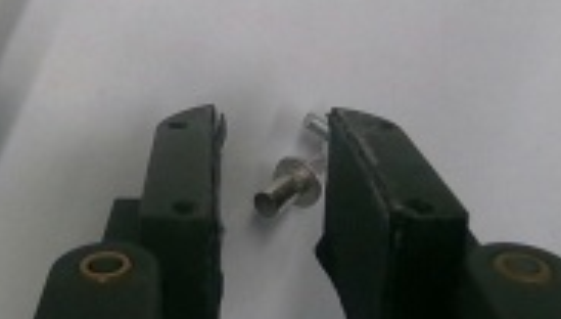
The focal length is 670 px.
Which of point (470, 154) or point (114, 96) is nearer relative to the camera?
point (114, 96)

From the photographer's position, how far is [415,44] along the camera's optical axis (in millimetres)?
133

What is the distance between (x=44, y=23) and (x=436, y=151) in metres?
0.076

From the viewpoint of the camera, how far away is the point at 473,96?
0.445 feet

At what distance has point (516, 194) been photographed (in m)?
0.137

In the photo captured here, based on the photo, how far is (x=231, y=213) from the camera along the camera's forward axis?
0.116m

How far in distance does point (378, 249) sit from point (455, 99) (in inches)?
2.52

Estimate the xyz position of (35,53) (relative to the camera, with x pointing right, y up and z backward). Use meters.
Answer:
(-0.041, 0.018, -0.108)

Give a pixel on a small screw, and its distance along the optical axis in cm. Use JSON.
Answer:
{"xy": [286, 188], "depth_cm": 11.7}

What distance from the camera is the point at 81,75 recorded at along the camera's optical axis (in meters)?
0.110

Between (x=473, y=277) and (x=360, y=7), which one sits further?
(x=360, y=7)

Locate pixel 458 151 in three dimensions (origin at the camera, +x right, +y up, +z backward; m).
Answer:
(0.034, 0.001, -0.133)

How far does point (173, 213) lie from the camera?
75mm

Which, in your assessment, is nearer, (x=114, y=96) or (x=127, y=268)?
(x=127, y=268)

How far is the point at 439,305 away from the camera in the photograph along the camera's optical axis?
0.257 ft

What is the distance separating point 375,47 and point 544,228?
1.95 inches

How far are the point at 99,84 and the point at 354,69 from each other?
48 mm

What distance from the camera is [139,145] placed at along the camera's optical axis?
112mm
